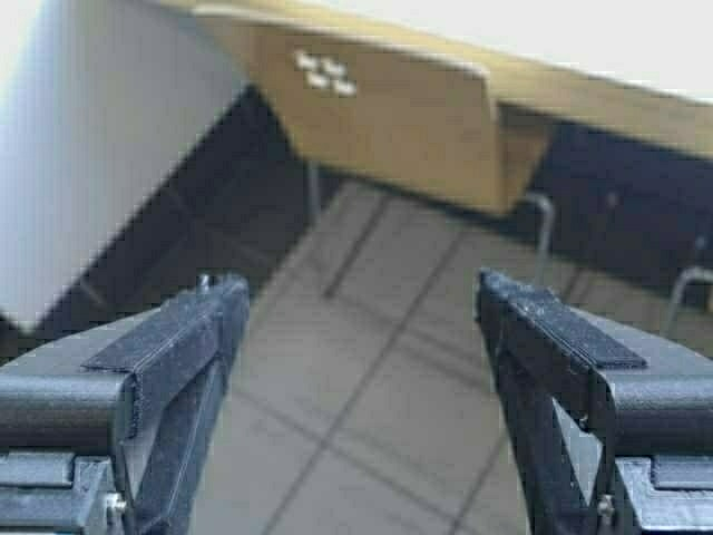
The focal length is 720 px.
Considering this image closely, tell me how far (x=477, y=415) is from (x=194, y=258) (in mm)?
731

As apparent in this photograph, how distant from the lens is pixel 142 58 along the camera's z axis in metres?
1.345

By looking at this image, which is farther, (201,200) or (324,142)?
(201,200)

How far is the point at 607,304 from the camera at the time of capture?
4.454ft

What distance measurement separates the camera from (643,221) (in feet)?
4.690

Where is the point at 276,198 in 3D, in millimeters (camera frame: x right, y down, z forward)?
(-255, -116, 1663)

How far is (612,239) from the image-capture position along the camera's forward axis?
1.426 meters

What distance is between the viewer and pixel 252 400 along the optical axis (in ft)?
4.648

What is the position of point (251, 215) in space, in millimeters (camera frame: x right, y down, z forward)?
(-312, -77, 1654)

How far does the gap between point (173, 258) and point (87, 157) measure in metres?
0.351

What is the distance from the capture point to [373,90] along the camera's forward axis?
832 millimetres

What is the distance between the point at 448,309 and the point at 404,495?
36.9 cm

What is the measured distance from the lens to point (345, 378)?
1402 mm

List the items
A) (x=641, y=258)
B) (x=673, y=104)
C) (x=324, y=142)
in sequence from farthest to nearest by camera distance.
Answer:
(x=641, y=258) → (x=324, y=142) → (x=673, y=104)

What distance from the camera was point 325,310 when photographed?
1.490 meters

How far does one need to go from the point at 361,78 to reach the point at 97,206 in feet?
2.655

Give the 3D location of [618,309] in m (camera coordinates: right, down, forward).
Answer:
(0.432, 0.112, 1.346)

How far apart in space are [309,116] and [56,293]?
770 mm

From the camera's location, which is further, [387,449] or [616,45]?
[387,449]

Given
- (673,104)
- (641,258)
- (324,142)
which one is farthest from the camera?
(641,258)

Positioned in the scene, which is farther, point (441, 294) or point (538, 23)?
point (441, 294)

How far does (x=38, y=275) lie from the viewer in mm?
1373

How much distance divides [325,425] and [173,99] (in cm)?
71.1
